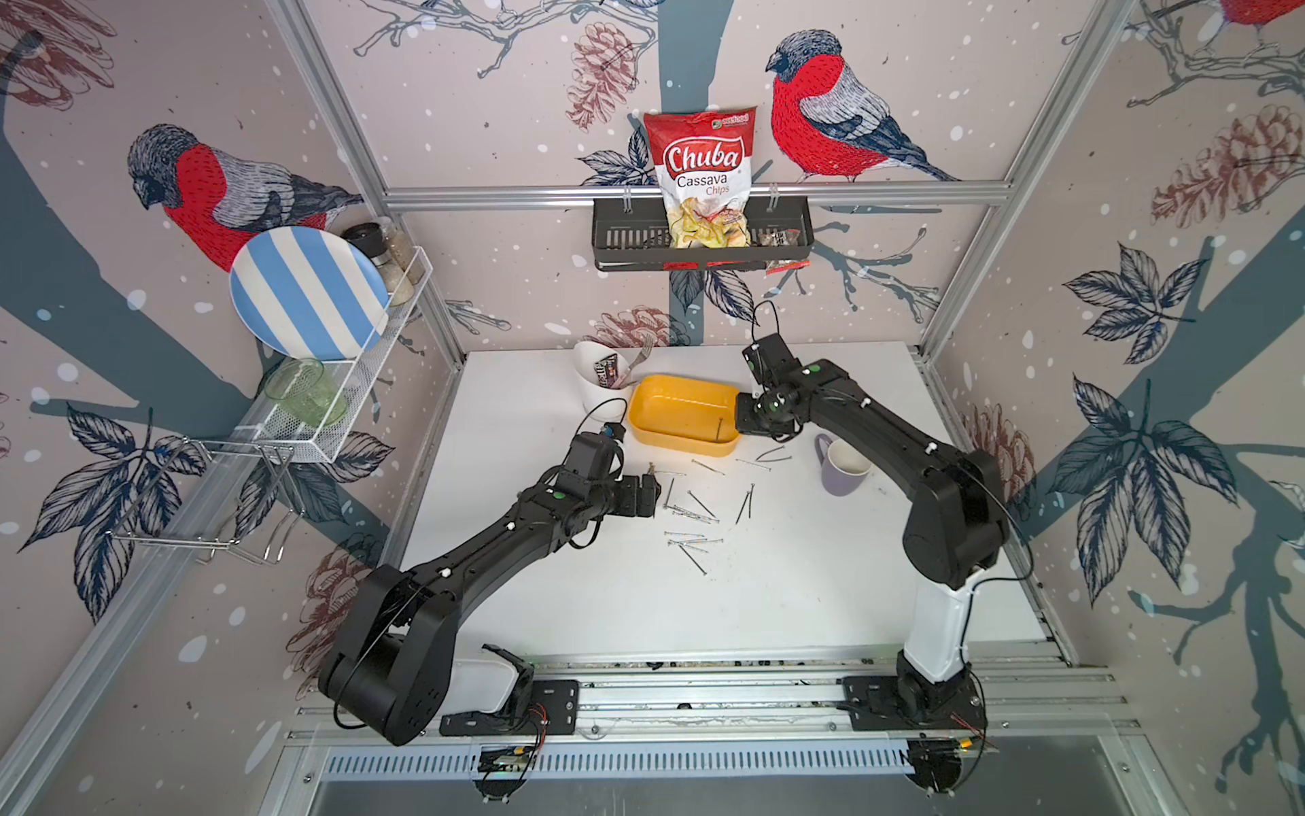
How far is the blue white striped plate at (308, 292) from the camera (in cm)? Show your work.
Edge pixels: (288, 354), (329, 230)
Physical size ≈ 19.9 cm
Apparent size = √((329 - 288)² + (354 - 230)²) = 131 px
Focal length ≈ 490 px
Depth = focal length · physical size / apparent size = 490 · 19.9 / 131 = 74.4 cm
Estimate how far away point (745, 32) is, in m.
0.783
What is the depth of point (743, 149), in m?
0.819
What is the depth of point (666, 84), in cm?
84.4
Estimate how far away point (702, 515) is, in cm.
96.3
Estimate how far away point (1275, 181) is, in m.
0.552
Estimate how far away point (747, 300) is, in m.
1.188
